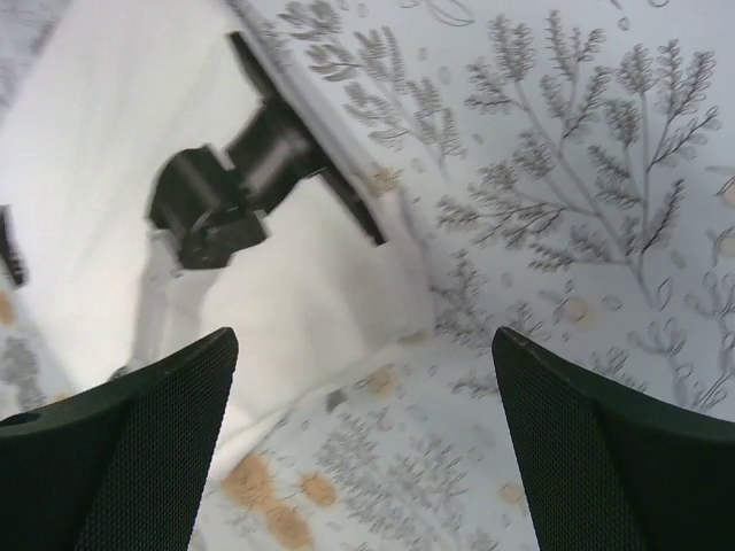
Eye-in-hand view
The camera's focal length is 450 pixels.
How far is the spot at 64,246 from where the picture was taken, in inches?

Approx. 10.2 inches.

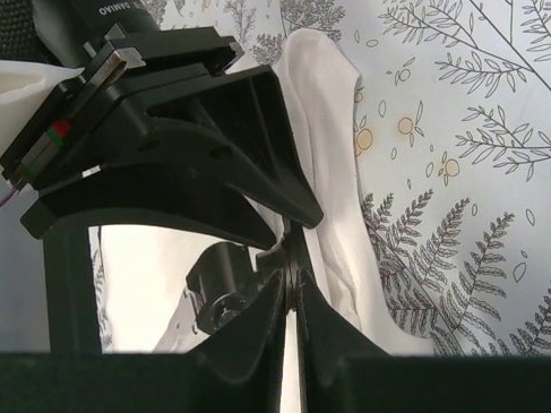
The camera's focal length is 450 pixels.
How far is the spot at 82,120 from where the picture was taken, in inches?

Approx. 5.5 inches.

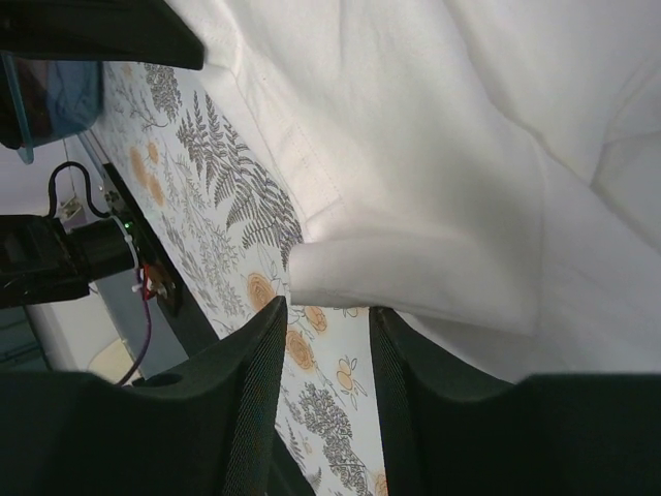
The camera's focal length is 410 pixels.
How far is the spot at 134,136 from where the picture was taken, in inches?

Approx. 14.5 inches.

